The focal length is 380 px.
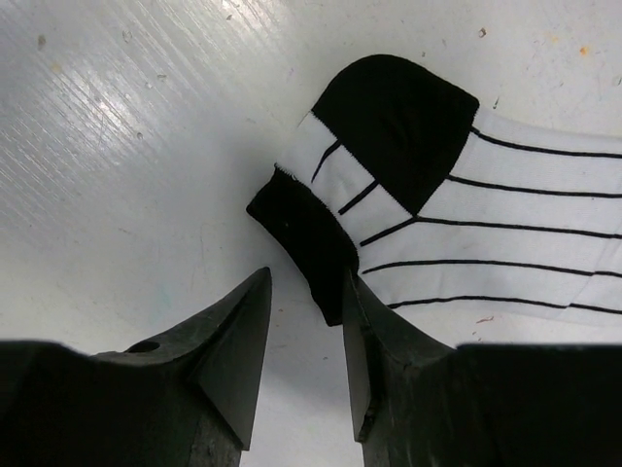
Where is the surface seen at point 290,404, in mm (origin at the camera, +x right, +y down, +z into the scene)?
(-13, 80, 176)

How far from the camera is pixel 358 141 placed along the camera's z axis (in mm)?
138

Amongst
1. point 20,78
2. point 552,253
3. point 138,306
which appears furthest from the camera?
point 552,253

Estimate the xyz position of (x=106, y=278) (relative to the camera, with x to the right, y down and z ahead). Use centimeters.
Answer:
(-7.8, 1.7, 14.0)

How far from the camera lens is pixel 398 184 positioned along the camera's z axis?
0.480 ft

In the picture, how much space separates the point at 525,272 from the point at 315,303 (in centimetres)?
9.8

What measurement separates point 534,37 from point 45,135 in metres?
0.172

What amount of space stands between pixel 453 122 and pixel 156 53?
104mm

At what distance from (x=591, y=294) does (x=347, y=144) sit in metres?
0.148

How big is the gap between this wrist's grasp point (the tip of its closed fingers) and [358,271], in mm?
23

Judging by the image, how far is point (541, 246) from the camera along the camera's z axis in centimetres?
17.1

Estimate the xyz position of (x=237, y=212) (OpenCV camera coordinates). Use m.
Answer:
(-0.030, -0.007, 0.140)

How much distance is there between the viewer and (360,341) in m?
0.081

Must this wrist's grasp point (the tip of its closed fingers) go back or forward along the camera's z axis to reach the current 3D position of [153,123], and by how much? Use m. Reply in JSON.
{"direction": "back", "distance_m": 0.024}

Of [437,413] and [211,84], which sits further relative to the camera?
[211,84]

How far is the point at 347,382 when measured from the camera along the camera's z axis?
0.583 ft

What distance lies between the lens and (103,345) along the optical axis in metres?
0.149

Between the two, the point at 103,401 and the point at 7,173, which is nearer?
the point at 103,401

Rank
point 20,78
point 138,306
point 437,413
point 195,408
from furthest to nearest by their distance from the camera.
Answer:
point 138,306
point 20,78
point 195,408
point 437,413

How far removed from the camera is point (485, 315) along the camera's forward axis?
179 millimetres

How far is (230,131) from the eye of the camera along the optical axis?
0.428 feet

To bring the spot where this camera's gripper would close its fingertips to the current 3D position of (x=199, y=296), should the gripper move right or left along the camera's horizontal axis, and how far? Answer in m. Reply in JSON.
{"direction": "left", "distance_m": 0.041}

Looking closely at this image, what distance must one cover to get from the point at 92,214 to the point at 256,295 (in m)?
0.066

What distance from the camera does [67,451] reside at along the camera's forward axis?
1.46 inches

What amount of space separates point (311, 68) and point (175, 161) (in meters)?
0.056

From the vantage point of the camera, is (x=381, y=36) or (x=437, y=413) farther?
(x=381, y=36)

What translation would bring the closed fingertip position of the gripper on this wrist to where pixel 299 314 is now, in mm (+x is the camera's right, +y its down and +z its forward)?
(-3, 16, 11)
